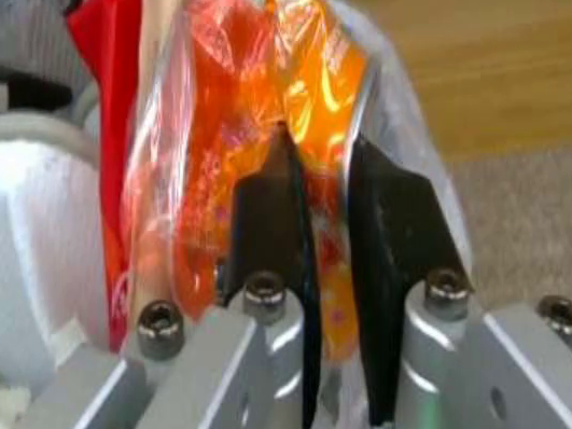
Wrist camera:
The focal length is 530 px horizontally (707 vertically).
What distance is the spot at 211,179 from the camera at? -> Approximately 141 millimeters
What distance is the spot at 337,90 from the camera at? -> Approximately 139 millimeters
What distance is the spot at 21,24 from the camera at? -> Approximately 225 millimeters
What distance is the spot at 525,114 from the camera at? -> Approximately 572 millimeters
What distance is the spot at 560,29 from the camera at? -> Approximately 559 millimeters
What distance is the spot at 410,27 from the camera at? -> Approximately 592 millimeters
